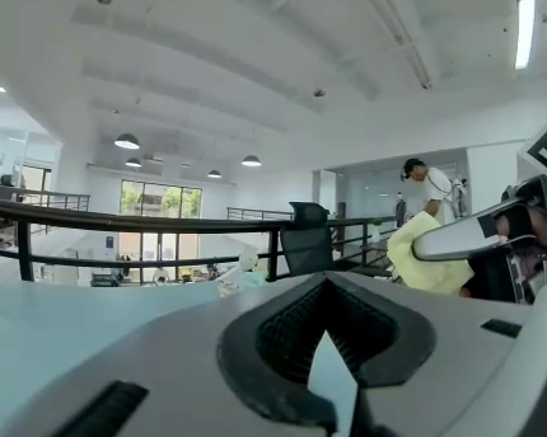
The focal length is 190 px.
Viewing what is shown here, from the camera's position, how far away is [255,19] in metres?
1.870

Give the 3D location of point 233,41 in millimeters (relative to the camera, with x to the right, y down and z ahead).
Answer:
(-719, -2959, 2342)

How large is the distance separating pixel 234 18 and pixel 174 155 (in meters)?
5.228

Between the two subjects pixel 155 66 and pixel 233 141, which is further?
pixel 233 141

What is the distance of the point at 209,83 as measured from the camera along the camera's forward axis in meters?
3.416

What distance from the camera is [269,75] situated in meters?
3.314

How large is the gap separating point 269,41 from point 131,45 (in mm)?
2493

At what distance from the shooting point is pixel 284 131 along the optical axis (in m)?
5.542

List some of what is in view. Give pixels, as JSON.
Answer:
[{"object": "cloth", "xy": [426, 273]}]

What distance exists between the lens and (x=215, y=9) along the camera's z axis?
1.648m

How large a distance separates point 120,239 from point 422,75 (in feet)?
30.125

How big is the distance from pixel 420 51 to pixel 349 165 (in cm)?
292.0

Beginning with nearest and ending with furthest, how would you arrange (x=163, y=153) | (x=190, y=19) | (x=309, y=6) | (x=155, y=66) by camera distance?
1. (x=309, y=6)
2. (x=190, y=19)
3. (x=155, y=66)
4. (x=163, y=153)

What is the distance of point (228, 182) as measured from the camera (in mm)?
6648

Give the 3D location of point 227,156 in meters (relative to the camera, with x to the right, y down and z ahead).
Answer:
(-1.753, -2.263, 6.742)

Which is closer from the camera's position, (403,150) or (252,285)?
(252,285)

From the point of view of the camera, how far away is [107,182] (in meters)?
4.997

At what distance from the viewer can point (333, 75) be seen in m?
3.059
